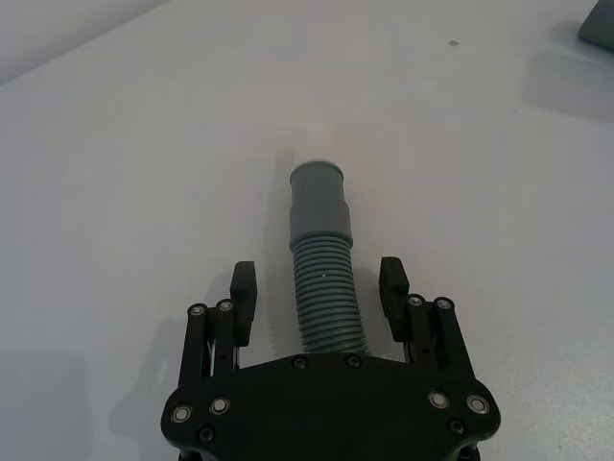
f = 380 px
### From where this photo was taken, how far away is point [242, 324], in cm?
Its depth is about 14.4 cm.

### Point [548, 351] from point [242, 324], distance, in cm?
That's roughly 13.0 cm.

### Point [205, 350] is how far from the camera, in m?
It's 0.132 m away.

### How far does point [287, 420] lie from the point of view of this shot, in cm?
I'd say 9.2 cm.

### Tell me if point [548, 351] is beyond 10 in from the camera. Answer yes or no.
no

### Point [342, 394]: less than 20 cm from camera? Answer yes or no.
yes

